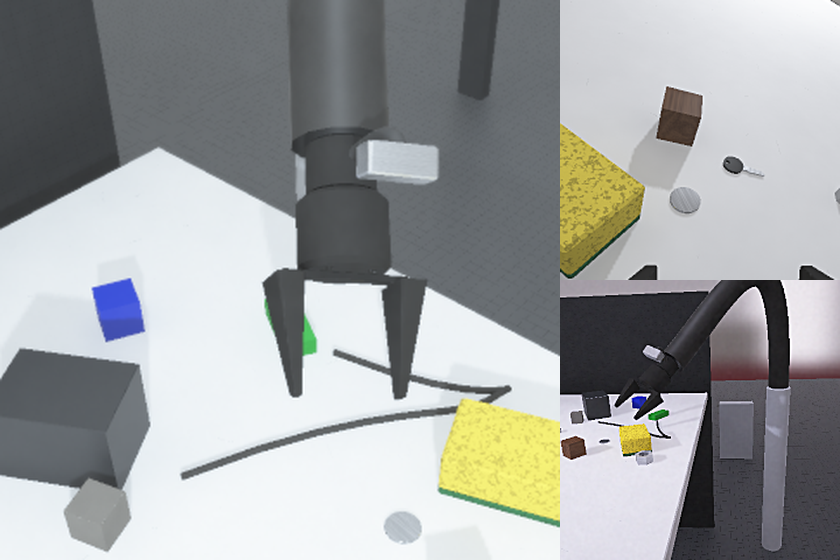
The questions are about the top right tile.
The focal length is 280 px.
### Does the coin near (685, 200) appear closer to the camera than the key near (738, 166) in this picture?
yes

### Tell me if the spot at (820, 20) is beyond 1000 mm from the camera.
no

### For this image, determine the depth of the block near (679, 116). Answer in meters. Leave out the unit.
0.261

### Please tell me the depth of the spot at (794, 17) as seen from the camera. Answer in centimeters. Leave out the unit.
70.2

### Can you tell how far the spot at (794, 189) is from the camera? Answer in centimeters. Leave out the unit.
27.5

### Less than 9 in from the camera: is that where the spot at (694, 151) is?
no

